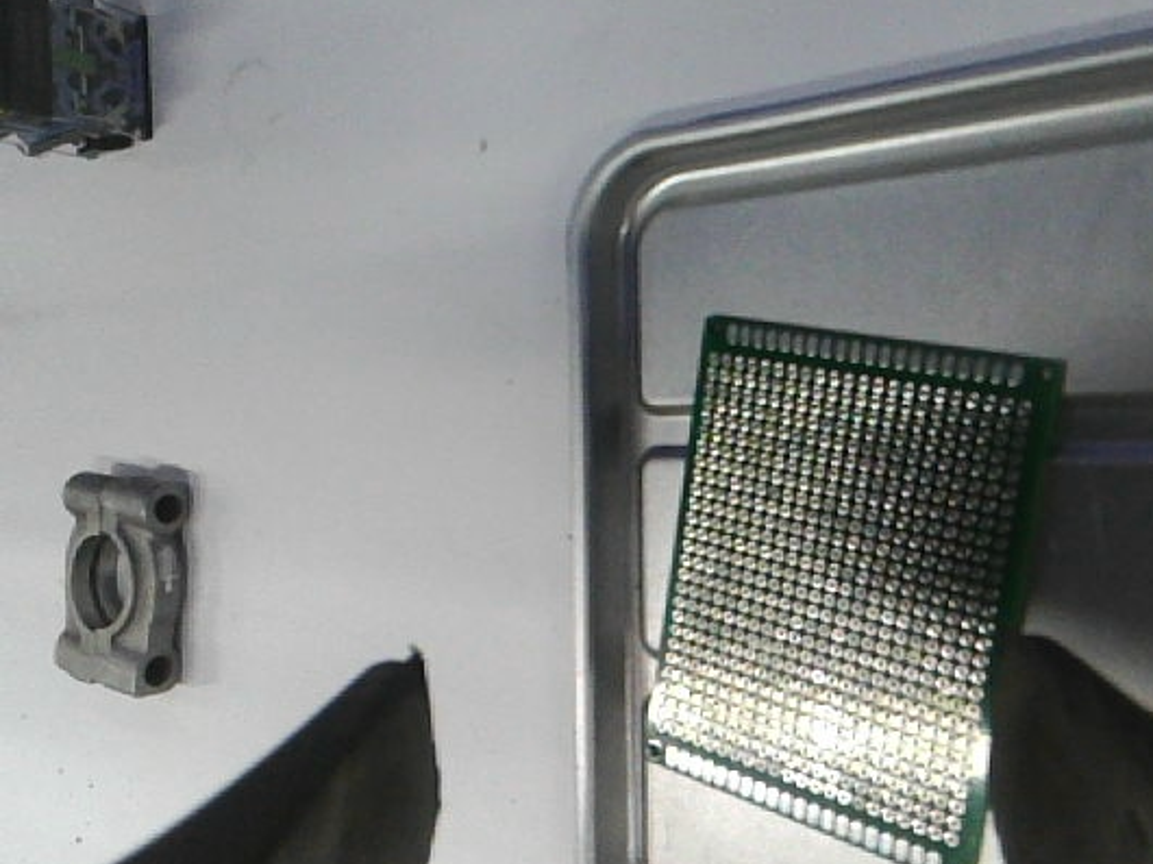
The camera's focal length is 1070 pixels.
Across, is the circuit board @ (862,488) bigger than 40mm?
Yes.

Depth to the circuit board @ (862,488), please. Report lengths in mm.
170

